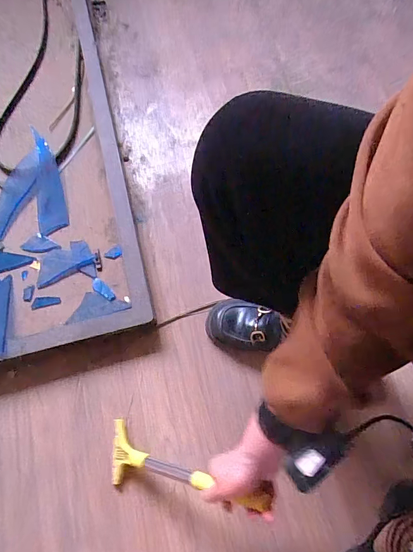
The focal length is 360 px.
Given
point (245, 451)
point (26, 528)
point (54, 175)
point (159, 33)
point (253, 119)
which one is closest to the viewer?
point (253, 119)

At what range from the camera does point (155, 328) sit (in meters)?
0.673

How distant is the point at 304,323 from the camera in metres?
0.355

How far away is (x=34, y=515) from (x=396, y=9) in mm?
1222

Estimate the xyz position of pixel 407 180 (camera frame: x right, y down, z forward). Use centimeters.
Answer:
(12.6, -5.9, 23.1)

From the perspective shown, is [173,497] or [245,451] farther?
[173,497]

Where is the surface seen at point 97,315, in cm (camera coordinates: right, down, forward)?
(-19.4, 7.1, 64.4)

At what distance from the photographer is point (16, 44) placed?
0.866 meters

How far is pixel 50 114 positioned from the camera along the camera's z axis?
785mm

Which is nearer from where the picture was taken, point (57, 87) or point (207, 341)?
point (207, 341)

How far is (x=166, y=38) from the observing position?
0.829 meters

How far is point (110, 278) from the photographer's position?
2.256ft

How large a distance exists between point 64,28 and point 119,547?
100.5 centimetres

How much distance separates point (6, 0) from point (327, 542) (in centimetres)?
122.6

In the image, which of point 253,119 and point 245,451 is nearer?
point 253,119

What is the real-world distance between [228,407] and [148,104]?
660 mm

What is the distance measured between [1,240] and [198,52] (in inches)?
22.28

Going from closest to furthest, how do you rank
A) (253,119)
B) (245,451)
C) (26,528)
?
(253,119)
(245,451)
(26,528)

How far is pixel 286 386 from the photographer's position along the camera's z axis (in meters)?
0.353

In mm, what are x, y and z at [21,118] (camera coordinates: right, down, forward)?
(-377, -321, 757)

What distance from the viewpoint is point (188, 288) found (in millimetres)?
683

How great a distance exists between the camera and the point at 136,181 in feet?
2.494

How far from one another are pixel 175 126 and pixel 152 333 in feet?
1.477
